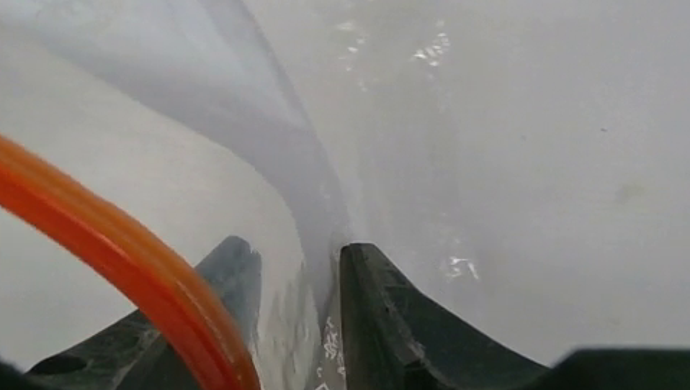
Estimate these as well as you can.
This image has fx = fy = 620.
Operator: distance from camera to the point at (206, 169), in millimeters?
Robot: 385 mm
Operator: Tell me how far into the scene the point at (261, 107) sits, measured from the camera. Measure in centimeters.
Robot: 38.8 cm
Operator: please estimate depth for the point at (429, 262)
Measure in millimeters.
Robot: 393 mm
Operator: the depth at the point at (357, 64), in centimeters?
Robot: 39.5 cm
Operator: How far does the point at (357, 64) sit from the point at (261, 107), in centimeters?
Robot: 6.7 cm
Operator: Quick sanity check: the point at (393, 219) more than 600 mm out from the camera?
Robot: No
